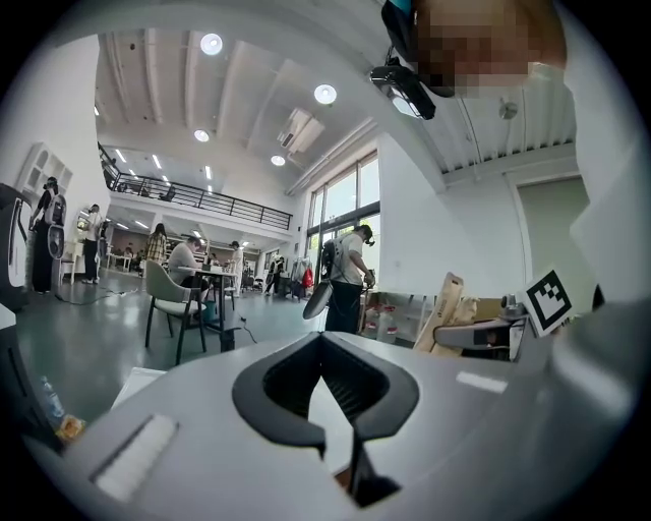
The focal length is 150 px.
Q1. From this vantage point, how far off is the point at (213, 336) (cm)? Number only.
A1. 147.0

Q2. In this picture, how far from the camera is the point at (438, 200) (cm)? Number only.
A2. 215.3

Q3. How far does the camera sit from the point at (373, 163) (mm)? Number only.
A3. 3927

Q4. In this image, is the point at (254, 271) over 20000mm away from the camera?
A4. no

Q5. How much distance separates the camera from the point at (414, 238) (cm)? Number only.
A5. 246.0

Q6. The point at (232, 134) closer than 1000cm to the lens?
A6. yes

